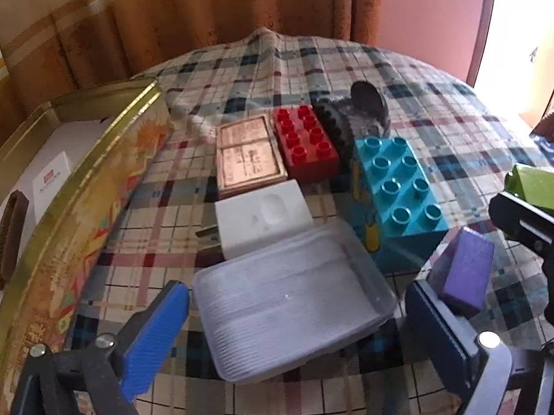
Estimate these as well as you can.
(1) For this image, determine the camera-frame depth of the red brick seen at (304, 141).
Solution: Depth: 0.177 m.
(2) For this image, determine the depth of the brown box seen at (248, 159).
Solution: Depth: 0.168 m.
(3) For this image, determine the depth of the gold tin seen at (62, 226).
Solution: Depth: 0.109 m.
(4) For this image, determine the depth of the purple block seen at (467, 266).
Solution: Depth: 0.093 m.
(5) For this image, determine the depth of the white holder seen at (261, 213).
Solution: Depth: 0.137 m.
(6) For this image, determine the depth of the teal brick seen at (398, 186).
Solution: Depth: 0.117 m.
